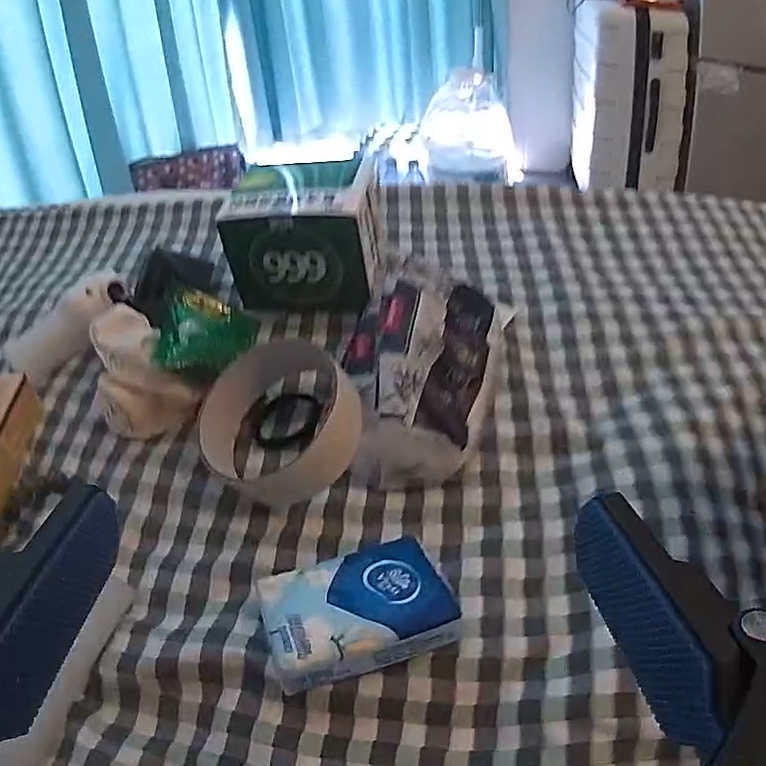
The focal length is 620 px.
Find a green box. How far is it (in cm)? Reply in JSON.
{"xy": [302, 228], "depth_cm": 35.1}
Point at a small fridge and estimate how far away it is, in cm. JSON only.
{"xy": [755, 21], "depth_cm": 118.9}
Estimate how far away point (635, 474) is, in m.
0.254
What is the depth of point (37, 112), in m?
1.073
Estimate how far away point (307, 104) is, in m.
2.087
